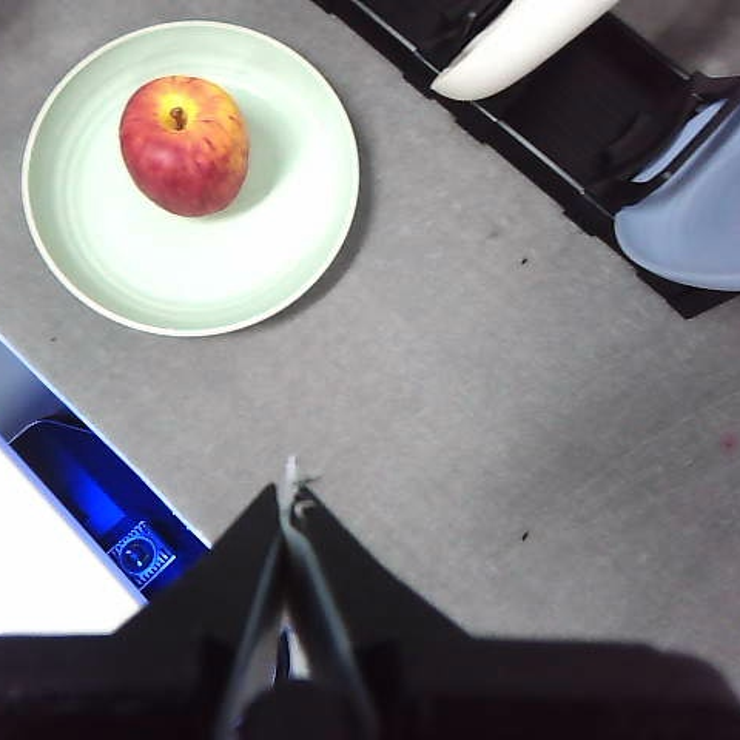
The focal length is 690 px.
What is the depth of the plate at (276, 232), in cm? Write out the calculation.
Real span ≈ 20.0 cm
Edge pixels: (22, 178), (359, 178)
Apparent span = 359 − 22 = 337 px
Distance = focal length × real span / apparent span = 690 × 20.0 / 337 = 40.9 cm
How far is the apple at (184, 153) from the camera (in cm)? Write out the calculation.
Real span ≈ 7.4 cm
Edge pixels: (184, 76), (184, 216)
Apparent span = 216 − 76 = 140 px
Distance = focal length × real span / apparent span = 690 × 7.4 / 140 = 36.5 cm
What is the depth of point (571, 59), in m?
0.451
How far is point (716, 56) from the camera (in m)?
0.456
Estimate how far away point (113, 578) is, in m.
0.392
